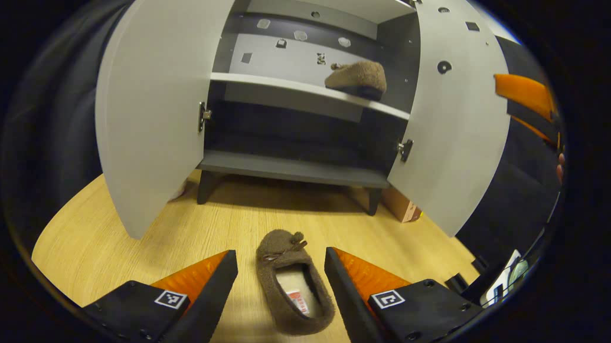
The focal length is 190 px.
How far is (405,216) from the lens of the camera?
1.653 ft

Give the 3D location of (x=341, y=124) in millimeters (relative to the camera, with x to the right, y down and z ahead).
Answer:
(137, -197, 671)

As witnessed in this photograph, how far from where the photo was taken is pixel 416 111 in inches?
15.04

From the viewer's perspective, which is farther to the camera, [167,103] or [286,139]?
[286,139]

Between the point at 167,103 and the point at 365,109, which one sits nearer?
the point at 167,103

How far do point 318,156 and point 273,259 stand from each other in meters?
0.339

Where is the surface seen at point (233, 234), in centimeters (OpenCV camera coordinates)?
(-13.7, 14.2, 33.3)

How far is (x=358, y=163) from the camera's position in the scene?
536mm

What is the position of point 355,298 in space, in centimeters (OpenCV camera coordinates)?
(3.0, 7.8, 7.8)

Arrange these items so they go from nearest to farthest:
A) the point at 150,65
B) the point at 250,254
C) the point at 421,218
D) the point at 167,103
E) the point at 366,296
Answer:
the point at 366,296
the point at 150,65
the point at 167,103
the point at 250,254
the point at 421,218

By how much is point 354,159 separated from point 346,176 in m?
0.153

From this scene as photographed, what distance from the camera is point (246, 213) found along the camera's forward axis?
403 mm

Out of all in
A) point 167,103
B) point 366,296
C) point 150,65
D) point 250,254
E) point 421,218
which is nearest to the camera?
point 366,296

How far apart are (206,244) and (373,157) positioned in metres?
0.525

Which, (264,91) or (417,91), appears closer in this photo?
(417,91)

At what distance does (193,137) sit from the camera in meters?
0.278

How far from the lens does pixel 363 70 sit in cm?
30.4

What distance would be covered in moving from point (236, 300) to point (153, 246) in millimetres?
185

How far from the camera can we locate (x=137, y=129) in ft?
0.404

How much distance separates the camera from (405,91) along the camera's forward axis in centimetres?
43.1

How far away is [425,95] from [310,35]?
505mm

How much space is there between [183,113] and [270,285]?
314mm

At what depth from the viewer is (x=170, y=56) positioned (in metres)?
0.136
